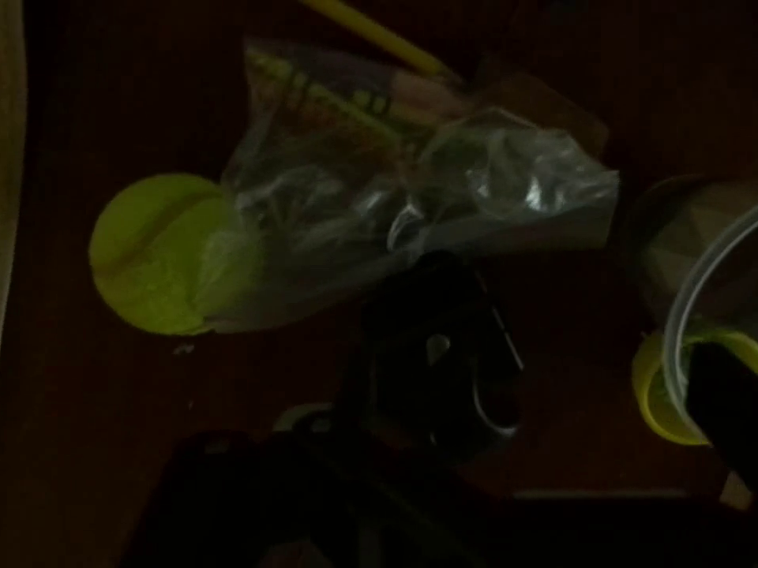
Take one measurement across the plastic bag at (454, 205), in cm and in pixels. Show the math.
Physical span ≈ 14.8 cm
Endpoints: (223, 185), (610, 219)
Span in the image = √((610 − 223)² + (219 − 185)²) = 388 px
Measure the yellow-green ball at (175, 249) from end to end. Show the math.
Physical span ≈ 6.0 cm
Endpoints: (114, 309), (227, 200)
Span in the image = √((227 − 114)² + (309 − 200)²) = 157 px
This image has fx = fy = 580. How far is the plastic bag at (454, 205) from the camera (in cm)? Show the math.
Depth = focal length × physical span ÷ span in the image = 580 × 14.8 ÷ 388 = 22.1 cm
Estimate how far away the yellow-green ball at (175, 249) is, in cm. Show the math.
Depth = focal length × physical span ÷ span in the image = 580 × 6.0 ÷ 157 = 22.2 cm
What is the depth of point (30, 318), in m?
0.281
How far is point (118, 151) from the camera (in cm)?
25.2
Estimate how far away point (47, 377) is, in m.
0.295
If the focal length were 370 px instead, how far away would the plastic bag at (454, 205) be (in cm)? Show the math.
Depth = focal length × physical span ÷ span in the image = 370 × 14.8 ÷ 388 = 14.1 cm
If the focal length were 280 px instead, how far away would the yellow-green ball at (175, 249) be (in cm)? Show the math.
Depth = focal length × physical span ÷ span in the image = 280 × 6.0 ÷ 157 = 10.7 cm
